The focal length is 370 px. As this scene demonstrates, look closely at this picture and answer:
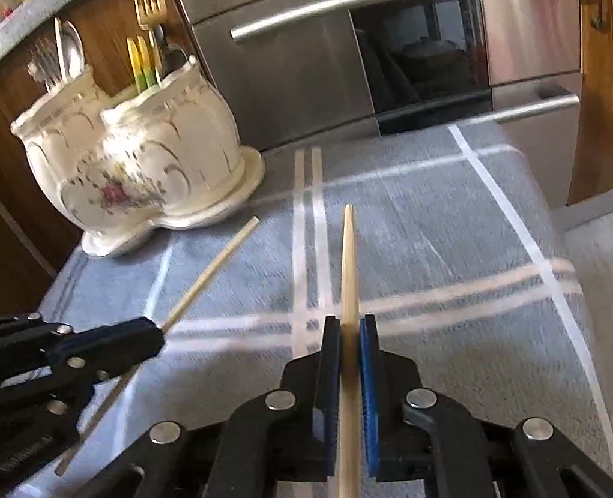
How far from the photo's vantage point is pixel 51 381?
11.5 centimetres

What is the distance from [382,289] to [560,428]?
11.6cm

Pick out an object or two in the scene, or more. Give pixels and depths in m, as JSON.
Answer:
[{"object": "cream flowered utensil holder", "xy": [141, 176], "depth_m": 0.237}, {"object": "grey checked cloth", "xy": [439, 216], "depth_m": 0.218}, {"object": "steel oven", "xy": [412, 26], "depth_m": 0.426}]

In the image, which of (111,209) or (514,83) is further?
(514,83)

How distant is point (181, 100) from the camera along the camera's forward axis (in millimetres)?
220

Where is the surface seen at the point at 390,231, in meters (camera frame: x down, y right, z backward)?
(-0.010, 0.051, -0.223)

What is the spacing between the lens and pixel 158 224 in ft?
0.917

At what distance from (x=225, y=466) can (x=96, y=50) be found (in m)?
0.531

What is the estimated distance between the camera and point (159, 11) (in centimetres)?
25.4

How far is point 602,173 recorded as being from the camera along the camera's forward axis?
0.621 m

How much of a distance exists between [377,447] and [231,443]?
3.1 centimetres

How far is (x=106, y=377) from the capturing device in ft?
0.475

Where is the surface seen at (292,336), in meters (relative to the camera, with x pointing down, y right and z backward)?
(0.047, -0.008, -0.194)

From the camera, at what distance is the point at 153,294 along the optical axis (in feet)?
0.841

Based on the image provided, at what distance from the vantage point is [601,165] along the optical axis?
23.91 inches

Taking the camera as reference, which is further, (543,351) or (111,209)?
(111,209)

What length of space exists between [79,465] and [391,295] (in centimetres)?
21.9

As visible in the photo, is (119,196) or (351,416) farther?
(119,196)
